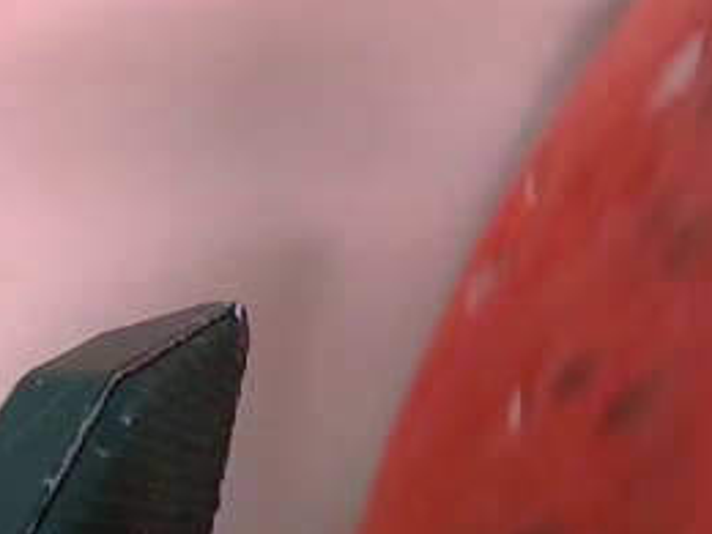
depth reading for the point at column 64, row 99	16.9 cm
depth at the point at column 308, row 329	15.5 cm
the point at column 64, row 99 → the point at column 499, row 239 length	6.8 cm
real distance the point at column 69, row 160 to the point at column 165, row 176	1.4 cm
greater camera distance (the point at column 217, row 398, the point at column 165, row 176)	The point at column 165, row 176
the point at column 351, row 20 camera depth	17.9 cm
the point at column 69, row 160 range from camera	16.5 cm
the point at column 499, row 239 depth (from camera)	15.9 cm
